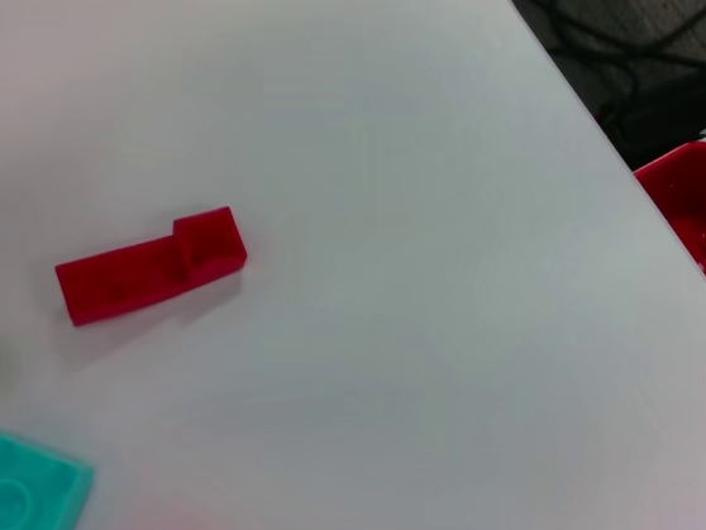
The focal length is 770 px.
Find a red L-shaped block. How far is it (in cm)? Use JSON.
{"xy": [147, 267], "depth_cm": 20.9}
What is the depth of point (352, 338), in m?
0.208
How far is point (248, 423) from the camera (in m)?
0.205
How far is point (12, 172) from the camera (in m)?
0.228
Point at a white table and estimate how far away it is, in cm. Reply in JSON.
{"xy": [420, 223], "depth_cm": 21.3}
